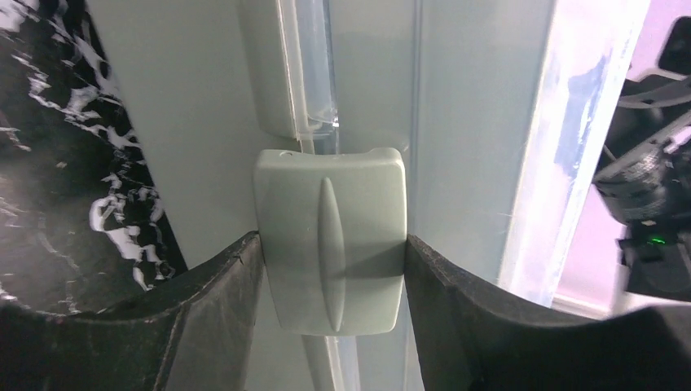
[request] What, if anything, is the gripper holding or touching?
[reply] The gripper is holding a pale grey-green, rounded rectangular piece with a raised ridge down its middle.
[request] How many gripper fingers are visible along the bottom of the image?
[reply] Two fingers.
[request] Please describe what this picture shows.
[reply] The picture shows a close view of two black gripper fingers on either side of a pale grey-green latch-like piece against a greyish panel with clear edges, with a black and white marbled surface to the left and black equipment in front of a pinkish background to the right.
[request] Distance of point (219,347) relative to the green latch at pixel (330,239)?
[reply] 6 centimetres
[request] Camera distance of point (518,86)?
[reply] 13 centimetres
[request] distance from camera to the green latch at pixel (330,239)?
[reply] 14 centimetres
